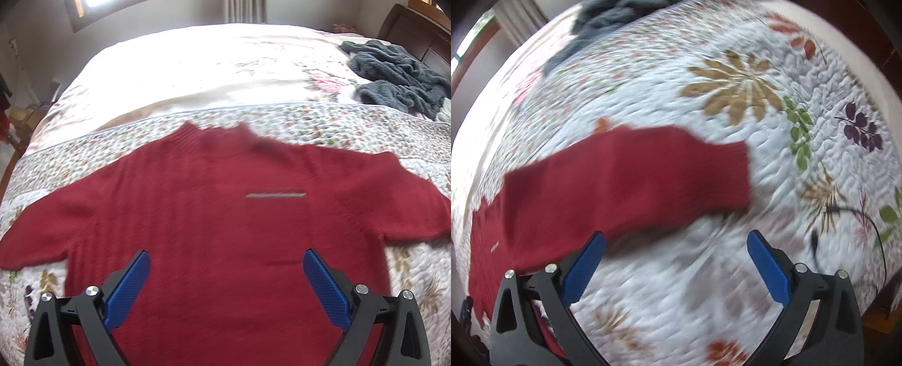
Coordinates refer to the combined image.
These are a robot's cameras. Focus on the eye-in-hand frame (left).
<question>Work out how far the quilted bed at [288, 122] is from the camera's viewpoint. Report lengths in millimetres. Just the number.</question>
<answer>345</answer>
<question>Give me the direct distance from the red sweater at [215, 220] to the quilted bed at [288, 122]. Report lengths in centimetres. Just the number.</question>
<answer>24.3</answer>
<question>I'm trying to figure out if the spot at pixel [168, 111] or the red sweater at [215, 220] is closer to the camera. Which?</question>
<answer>red sweater at [215, 220]</answer>
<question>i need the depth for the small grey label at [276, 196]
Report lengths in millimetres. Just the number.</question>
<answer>256</answer>
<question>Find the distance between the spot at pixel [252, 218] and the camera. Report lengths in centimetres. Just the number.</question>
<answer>23.9</answer>
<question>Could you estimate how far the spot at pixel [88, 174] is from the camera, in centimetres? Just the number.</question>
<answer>31.0</answer>
